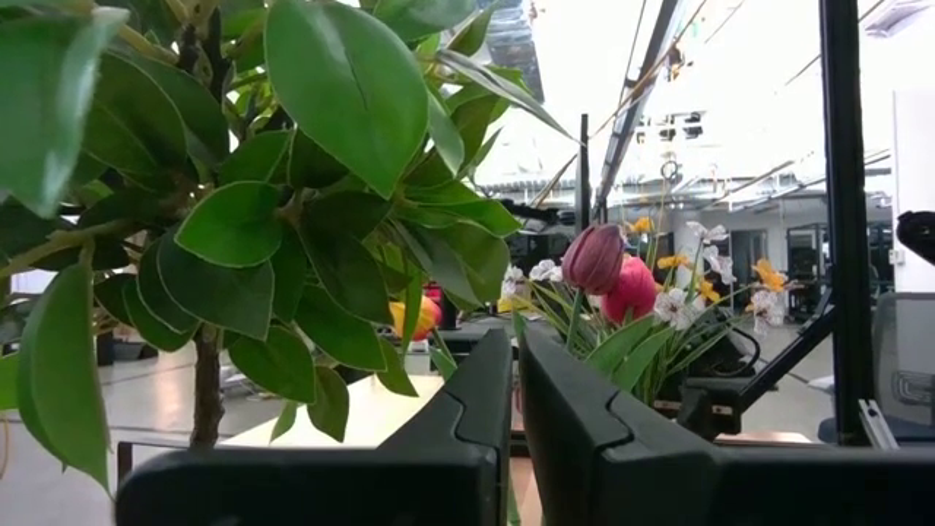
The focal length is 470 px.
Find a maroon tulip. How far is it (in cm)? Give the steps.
Pixel: (592, 260)
Opposite edges: (585, 290), (601, 226)
Apparent size = √((601 − 585)² + (290 − 226)²) = 66 px
Physical size ≈ 4.4 cm
Depth = focal length × physical size ÷ apparent size = 470 × 4.4 ÷ 66 = 31.3 cm
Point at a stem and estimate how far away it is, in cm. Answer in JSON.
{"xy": [209, 408], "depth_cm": 17.1}
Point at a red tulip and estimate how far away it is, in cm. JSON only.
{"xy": [631, 294], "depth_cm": 32.2}
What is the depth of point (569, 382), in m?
0.077
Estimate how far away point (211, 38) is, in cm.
12.4
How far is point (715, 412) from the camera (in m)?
0.608
